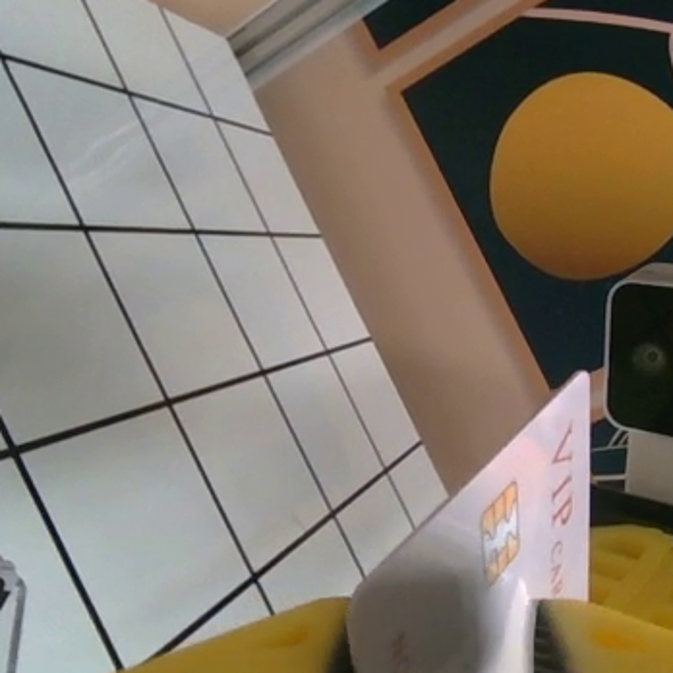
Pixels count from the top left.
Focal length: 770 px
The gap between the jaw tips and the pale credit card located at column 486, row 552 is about 1.4 cm.
